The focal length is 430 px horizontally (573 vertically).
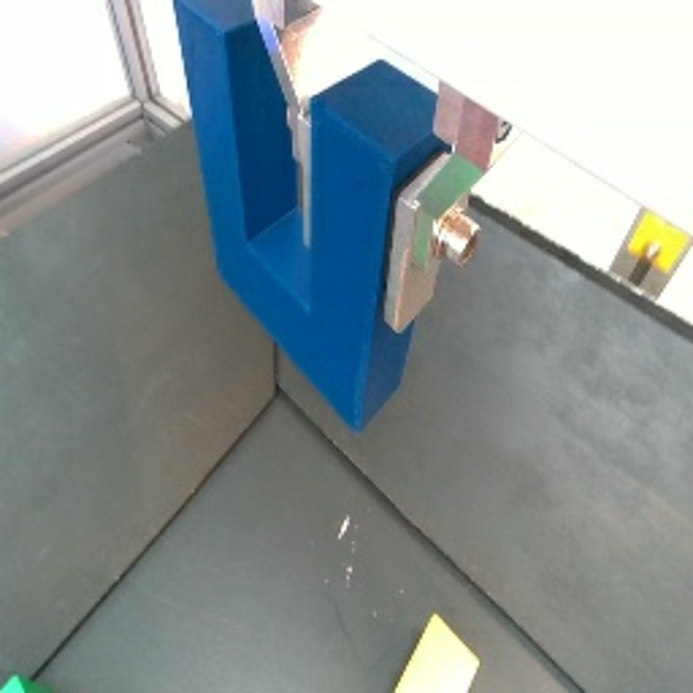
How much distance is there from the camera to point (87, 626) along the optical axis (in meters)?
0.325

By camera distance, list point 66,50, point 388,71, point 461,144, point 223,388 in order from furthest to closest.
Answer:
1. point 66,50
2. point 223,388
3. point 388,71
4. point 461,144

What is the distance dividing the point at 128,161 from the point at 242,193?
8.98 inches

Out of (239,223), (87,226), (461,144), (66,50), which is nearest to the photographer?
(461,144)

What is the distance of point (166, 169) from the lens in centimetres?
36.4

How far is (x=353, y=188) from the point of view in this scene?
0.123 m

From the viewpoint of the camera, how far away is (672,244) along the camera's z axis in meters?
0.301

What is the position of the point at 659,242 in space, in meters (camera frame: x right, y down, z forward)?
(0.231, -0.058, 0.302)

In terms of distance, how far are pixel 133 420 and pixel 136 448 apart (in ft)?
0.055

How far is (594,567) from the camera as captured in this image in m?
0.305

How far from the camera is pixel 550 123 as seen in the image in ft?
0.230

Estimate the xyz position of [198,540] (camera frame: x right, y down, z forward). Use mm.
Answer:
(-119, 122, 360)

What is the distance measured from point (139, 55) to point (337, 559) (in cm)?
68.9

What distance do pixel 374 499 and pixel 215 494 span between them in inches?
5.65

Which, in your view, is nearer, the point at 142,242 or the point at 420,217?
the point at 420,217

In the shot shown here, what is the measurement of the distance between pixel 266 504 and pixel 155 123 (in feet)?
1.891

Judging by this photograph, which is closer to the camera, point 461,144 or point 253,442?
point 461,144

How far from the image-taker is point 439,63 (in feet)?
0.259

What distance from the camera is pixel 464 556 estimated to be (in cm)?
34.3

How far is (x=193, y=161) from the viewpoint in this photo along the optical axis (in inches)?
14.90

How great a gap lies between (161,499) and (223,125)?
0.274m

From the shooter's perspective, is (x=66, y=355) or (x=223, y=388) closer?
(x=66, y=355)

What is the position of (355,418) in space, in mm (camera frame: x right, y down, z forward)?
(7, 21, 176)
